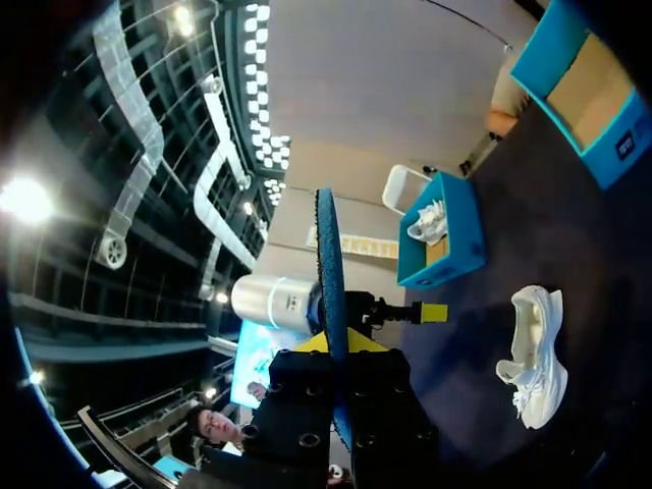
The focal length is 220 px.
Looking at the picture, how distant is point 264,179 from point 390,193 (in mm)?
6421

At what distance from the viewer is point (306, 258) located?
7.694ft

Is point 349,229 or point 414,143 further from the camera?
point 349,229

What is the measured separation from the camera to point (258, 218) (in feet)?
25.755

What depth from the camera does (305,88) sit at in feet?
3.895

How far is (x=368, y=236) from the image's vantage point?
2.552 meters

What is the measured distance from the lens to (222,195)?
623.7 centimetres

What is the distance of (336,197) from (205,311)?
6437 mm

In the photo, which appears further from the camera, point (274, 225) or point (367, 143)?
point (274, 225)

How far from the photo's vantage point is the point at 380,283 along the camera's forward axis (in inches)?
90.84

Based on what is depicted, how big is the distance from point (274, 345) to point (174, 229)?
543.1 centimetres

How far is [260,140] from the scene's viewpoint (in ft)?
19.862

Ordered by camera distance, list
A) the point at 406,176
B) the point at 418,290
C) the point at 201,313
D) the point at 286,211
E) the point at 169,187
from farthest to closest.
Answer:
the point at 201,313 → the point at 169,187 → the point at 286,211 → the point at 406,176 → the point at 418,290

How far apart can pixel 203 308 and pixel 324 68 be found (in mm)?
7650

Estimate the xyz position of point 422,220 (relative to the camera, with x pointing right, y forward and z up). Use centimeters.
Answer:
(31.2, 77.5, 11.5)

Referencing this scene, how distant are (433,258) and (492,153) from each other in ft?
1.591

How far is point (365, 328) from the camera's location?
310mm

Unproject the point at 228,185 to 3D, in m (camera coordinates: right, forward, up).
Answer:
(-3.813, 6.376, 2.202)

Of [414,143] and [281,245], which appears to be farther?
[281,245]

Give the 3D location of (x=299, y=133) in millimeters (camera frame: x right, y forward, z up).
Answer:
(-367, 1671, 1028)

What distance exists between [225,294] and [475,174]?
7704 millimetres

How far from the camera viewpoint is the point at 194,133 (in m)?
4.430

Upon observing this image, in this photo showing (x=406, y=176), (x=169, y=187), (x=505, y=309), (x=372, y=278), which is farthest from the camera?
(x=169, y=187)
